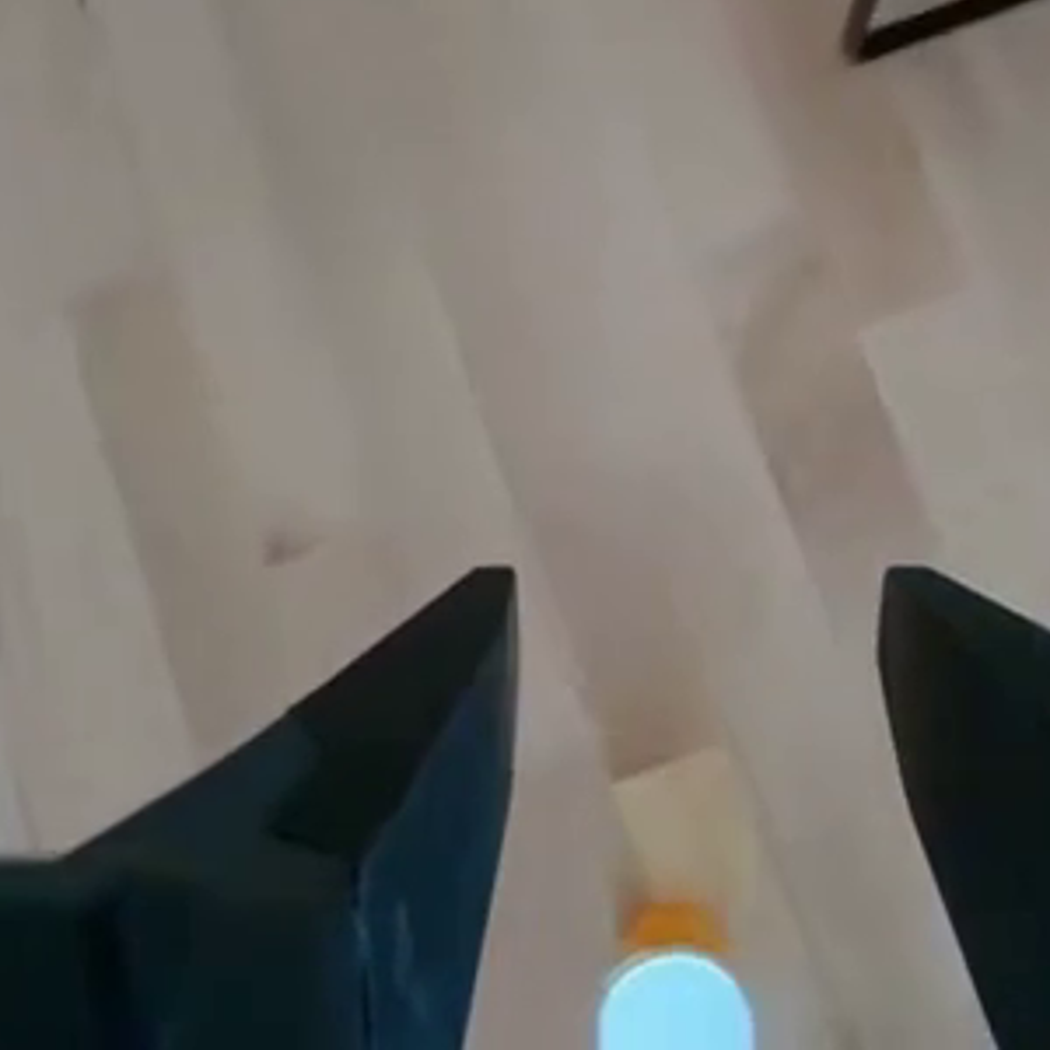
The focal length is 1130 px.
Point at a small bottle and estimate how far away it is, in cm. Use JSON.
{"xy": [677, 1002], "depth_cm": 33.7}
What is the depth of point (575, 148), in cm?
44.4
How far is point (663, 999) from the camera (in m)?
0.337
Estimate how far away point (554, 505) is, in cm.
42.6
